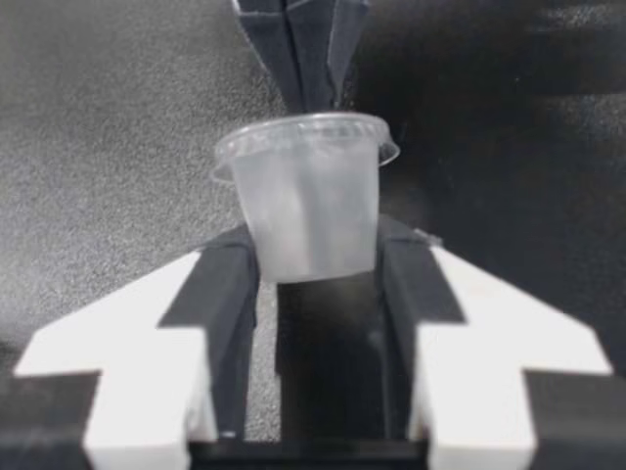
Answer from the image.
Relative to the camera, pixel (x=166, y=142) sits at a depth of 0.180 m.
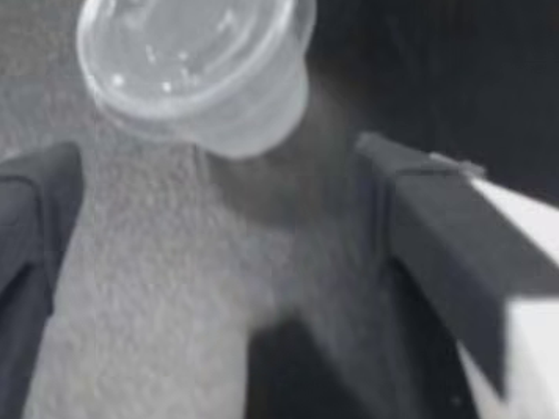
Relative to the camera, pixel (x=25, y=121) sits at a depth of 0.220 m.
